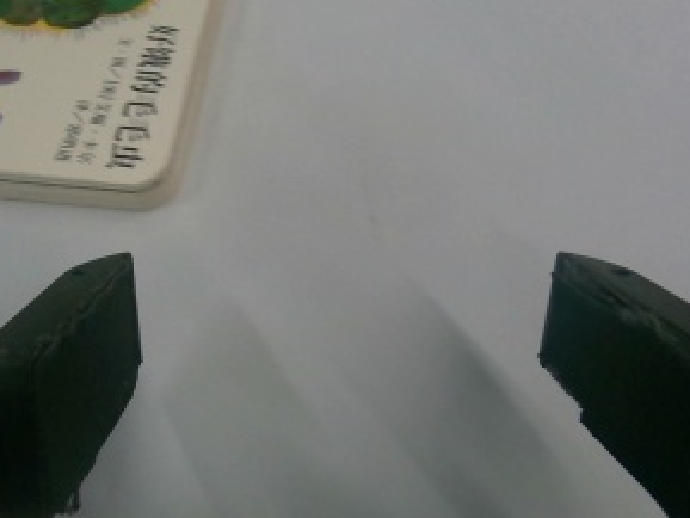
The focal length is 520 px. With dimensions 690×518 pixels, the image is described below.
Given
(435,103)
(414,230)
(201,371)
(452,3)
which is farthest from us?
(452,3)

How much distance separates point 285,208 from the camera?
131 mm

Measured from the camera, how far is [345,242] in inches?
5.09

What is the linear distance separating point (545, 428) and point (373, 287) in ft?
0.155

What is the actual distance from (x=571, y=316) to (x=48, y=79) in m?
0.140

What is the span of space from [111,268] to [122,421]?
0.039m

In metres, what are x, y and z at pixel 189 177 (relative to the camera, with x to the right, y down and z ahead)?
(-0.041, -0.021, 0.133)

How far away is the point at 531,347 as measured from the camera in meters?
0.124

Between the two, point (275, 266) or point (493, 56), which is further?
point (493, 56)

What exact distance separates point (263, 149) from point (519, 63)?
0.296 feet

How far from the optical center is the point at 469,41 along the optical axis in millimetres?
174

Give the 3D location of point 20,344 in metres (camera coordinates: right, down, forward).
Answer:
(-0.040, 0.011, 0.060)

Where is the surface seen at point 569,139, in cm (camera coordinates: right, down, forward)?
(6.5, -3.5, 15.7)

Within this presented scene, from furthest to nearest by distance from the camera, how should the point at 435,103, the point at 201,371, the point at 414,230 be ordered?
the point at 435,103 > the point at 414,230 > the point at 201,371

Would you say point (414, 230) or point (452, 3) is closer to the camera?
point (414, 230)

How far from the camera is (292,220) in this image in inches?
5.11

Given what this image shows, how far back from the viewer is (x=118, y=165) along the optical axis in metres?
0.126

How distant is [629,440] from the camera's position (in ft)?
0.257

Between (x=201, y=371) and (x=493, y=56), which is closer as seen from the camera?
(x=201, y=371)

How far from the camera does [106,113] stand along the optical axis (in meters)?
0.132

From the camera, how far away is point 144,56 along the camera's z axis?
143 millimetres

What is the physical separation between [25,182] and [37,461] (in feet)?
0.288
